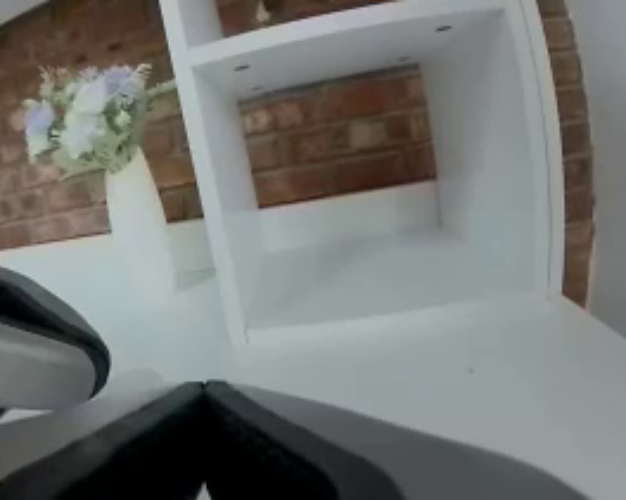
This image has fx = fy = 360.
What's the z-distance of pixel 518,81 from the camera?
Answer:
~272 millimeters
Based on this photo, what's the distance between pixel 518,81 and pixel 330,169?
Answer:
~346 millimeters
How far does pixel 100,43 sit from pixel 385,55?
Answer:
~492 millimeters
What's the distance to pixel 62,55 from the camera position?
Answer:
~493 millimeters
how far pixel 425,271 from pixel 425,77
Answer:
~255 millimeters
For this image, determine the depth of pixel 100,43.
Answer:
~495 millimeters
